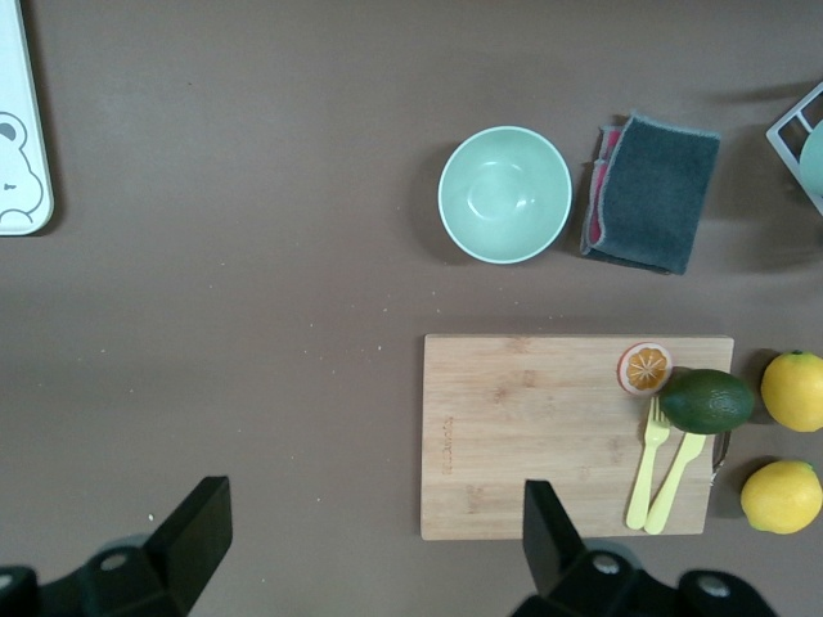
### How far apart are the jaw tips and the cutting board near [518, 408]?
About 0.385 m

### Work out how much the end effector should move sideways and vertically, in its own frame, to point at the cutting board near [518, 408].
0.124 m to the right / 0.085 m down

